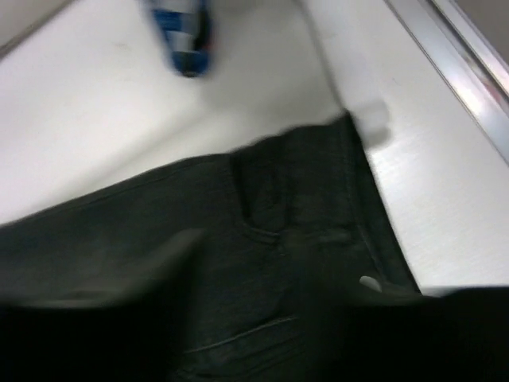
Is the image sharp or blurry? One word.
Blurry
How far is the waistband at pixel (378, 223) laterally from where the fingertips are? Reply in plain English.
Probably 4.0in right.
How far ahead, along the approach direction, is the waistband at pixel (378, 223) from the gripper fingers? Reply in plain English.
About 2.2in, forward only.
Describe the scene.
A dark garment with visible seams lies on a white surface. A blurry blue and white object is near the top, and a metallic strip runs along the upper right. Dark, out-of-focus shapes cover the bottom edge of the view.
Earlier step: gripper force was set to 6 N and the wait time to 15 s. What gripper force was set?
The gripper force was set to 6 N.
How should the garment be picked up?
Pinch a fold or edge of the fabric firmly and lift it slowly so that it doesn't slip or bunch up.
